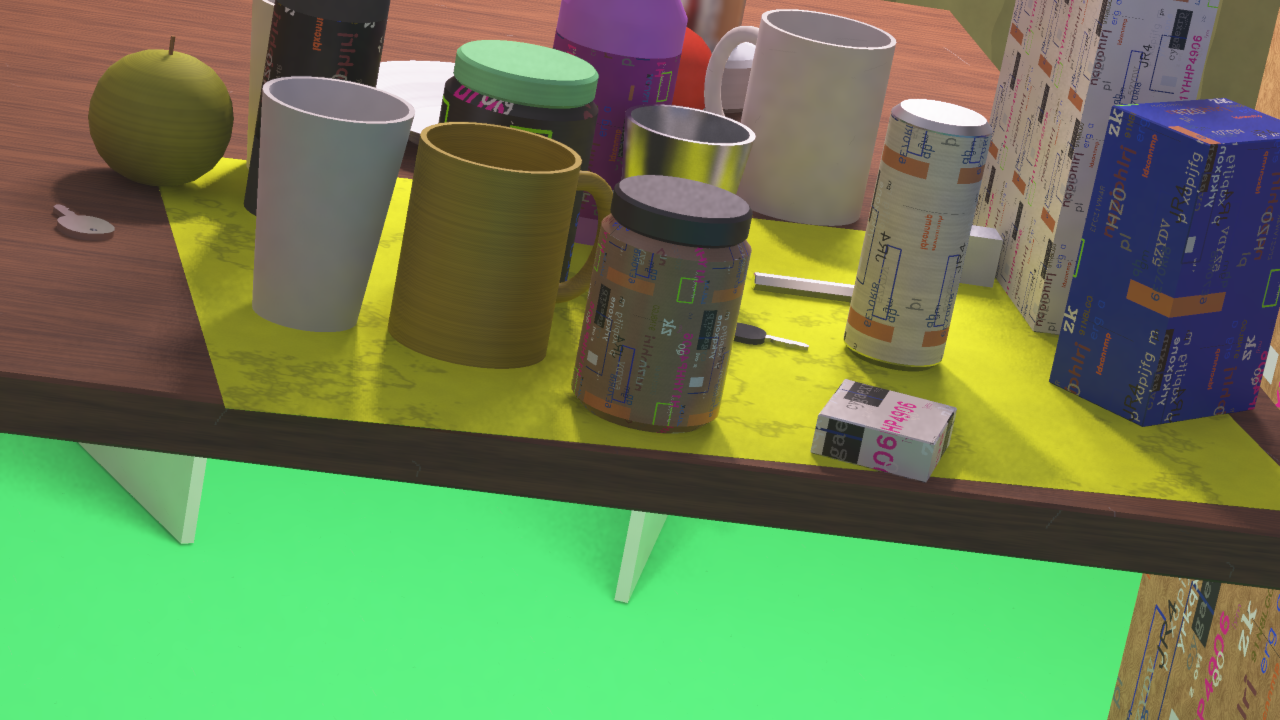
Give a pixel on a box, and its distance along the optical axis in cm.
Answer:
(883,430), 178.7 cm

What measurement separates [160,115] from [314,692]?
1542 mm

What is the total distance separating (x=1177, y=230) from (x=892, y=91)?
0.642 m

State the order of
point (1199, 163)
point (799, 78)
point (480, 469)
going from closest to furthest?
point (480, 469), point (1199, 163), point (799, 78)

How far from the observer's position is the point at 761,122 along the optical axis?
7.131 ft

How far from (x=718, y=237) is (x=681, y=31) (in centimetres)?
31.0

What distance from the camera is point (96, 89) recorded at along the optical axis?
1.998m

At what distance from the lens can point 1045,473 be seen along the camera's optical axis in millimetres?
1835

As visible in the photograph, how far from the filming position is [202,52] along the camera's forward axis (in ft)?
7.533

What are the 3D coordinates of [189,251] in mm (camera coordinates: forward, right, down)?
(1920, -231, -56)

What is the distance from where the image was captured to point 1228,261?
1930 millimetres

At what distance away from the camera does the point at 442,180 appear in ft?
5.934

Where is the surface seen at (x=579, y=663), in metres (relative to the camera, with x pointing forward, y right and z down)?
(3.630, -0.059, 0.294)

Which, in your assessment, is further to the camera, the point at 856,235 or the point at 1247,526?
the point at 856,235

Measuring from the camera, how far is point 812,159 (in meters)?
2.166

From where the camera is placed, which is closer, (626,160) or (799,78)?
(626,160)

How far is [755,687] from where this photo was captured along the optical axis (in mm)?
3653

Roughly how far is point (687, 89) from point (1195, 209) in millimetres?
477
